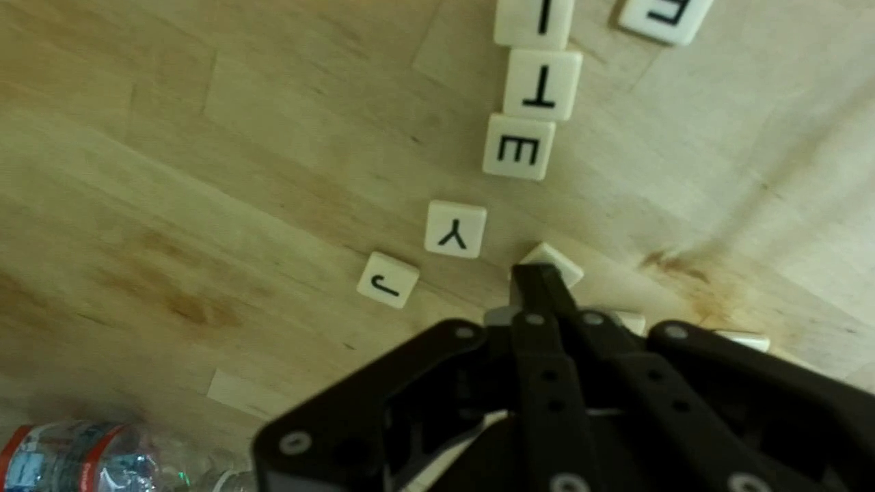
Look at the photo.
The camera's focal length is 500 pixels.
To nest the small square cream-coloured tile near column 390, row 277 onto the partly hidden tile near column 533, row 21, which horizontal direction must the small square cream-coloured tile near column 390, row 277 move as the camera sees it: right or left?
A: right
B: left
A
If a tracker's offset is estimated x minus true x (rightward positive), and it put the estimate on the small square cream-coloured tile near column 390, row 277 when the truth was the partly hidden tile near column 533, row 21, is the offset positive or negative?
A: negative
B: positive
A
